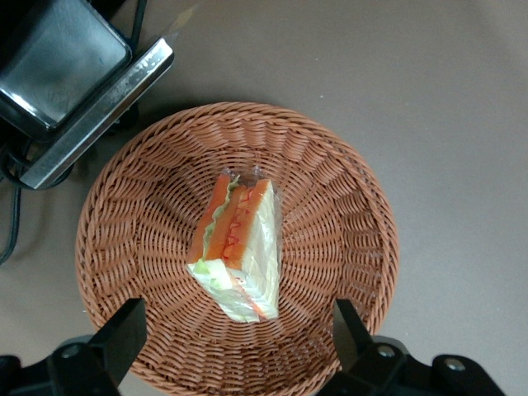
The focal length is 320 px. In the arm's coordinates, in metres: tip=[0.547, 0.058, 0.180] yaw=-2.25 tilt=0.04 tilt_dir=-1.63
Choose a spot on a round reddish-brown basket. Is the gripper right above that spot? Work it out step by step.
Round reddish-brown basket: pixel (149, 195)
Going straight down, the gripper lands at: (244, 273)
Offset right in the picture ≈ -0.098 m
Offset up in the picture ≈ 0.037 m
Picture right, in the arm's axes = (cos(yaw), sin(yaw)) = (cos(-2.25), sin(-2.25)) = (-0.628, -0.778)
Picture up, in the arm's axes = (-sin(yaw), cos(yaw)) = (0.778, -0.628)
Move = offset right · picture right + offset up · picture up = -0.098 · (-0.628, -0.778) + 0.037 · (0.778, -0.628) = (0.090, 0.053) m
Goal = tip + move = (0.547, 0.058) + (0.090, 0.053) = (0.637, 0.111) m
Distance to move = √(0.090² + 0.053²) = 0.104 m
Lined up (within 0.02 m)? 0.104 ≥ 0.02, so no
